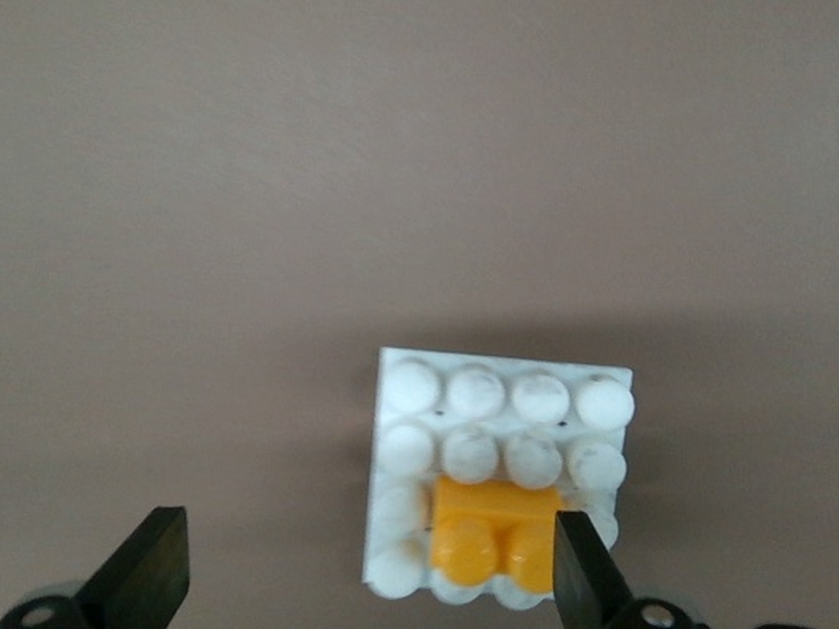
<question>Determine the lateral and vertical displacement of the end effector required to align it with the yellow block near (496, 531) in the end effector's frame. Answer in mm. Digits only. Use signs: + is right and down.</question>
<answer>49, 60</answer>
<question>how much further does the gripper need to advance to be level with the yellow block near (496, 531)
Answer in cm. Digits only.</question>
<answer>11.7</answer>
